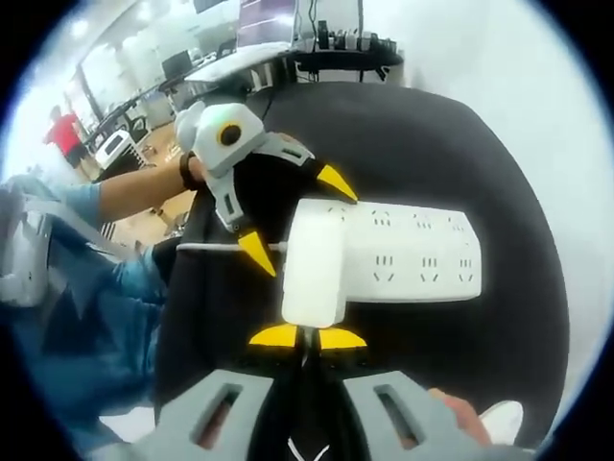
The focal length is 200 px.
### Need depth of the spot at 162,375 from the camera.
About 144mm.

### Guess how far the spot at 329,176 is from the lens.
About 199mm.

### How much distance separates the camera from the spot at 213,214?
About 250mm.

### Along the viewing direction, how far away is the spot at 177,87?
About 1494mm.

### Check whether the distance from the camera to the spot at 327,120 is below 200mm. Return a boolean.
False

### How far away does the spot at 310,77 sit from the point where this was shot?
About 978mm.

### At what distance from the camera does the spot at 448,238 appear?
About 169mm.

